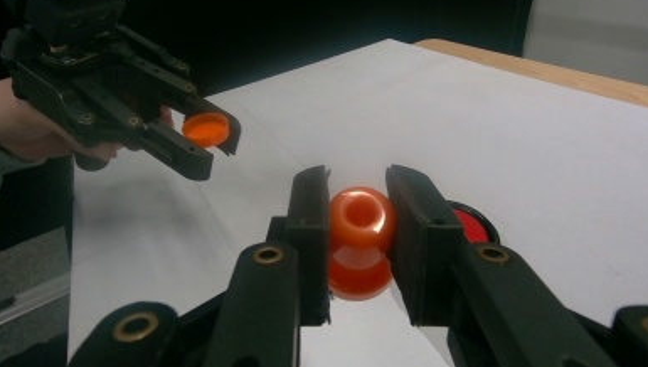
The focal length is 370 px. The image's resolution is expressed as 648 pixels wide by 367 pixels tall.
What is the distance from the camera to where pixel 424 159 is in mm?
323

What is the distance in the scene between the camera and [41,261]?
1.248 meters

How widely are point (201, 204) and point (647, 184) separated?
1.119 feet

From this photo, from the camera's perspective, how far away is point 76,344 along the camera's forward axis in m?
0.218

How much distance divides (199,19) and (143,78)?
1.641 ft

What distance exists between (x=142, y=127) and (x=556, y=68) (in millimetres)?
505

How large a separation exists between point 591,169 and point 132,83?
340 mm

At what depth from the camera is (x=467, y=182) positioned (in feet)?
0.949

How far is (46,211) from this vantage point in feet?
3.971

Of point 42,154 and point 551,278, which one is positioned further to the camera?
point 42,154

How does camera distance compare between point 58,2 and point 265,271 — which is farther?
point 58,2

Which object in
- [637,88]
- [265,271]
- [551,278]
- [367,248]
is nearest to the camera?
[265,271]

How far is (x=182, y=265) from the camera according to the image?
26.0cm

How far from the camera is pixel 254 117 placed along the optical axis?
438 millimetres

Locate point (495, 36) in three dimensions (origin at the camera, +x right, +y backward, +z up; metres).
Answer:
(0.624, -1.307, 0.536)

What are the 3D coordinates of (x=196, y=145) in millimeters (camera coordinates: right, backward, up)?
(-70, -201, 21)

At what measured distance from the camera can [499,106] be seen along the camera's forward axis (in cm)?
37.9

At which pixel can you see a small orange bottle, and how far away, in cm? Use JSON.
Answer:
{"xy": [361, 241], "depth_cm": 8.8}
